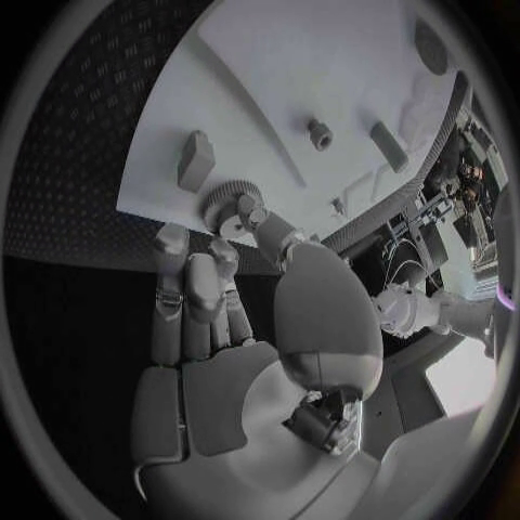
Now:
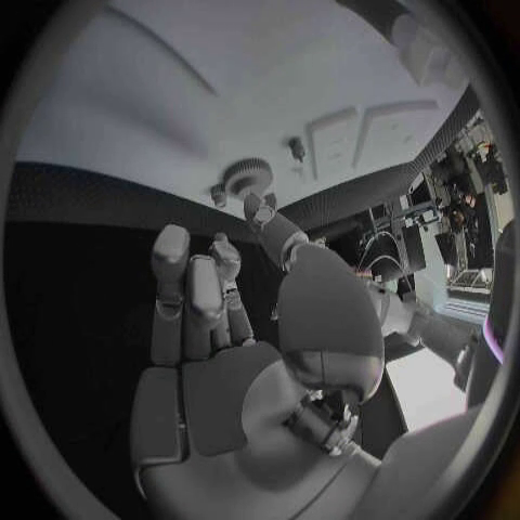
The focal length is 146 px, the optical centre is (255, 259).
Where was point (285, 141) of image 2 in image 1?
[330, 201]
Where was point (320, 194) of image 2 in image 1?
[347, 225]
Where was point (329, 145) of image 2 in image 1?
[356, 196]
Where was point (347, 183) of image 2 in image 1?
[367, 211]
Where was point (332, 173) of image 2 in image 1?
[357, 210]
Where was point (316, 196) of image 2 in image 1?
[345, 227]
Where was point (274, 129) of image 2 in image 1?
[325, 197]
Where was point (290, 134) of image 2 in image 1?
[334, 197]
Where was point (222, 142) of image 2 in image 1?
[295, 210]
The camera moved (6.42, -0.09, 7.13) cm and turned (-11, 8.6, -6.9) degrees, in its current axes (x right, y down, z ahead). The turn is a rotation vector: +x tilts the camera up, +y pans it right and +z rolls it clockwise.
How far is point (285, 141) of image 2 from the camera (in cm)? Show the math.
In image 1: (330, 201)
Lens distortion: too large to triangulate
Depth ≈ 13.0 cm
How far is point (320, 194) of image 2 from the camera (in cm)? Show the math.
In image 1: (347, 225)
Lens distortion: too large to triangulate
Depth ≈ 28.6 cm
